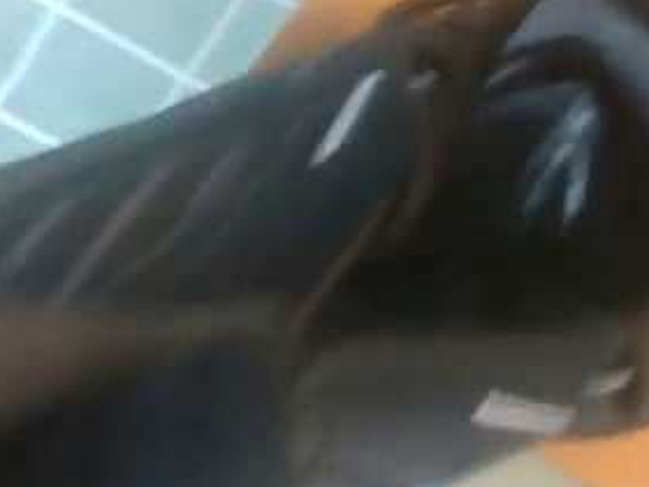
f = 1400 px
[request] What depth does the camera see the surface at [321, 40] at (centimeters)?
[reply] Around 33.5 cm.
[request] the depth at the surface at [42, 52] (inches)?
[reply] Around 19.0 in.
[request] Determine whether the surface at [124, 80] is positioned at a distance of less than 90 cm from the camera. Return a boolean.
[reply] True
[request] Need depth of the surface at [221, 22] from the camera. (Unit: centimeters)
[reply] Around 48.9 cm.
